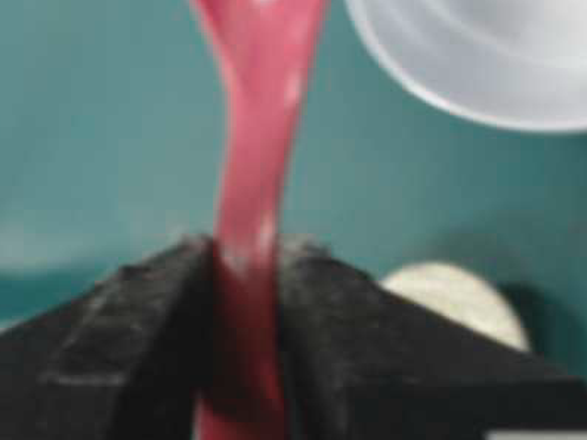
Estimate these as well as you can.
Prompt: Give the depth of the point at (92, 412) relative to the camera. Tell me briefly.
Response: 8 centimeters, roughly.

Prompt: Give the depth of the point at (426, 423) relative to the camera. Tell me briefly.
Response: 8 centimeters, roughly.

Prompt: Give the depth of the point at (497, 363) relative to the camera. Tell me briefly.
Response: 9 centimeters, roughly.

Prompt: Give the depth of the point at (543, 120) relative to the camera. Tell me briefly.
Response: 28 centimeters, roughly.

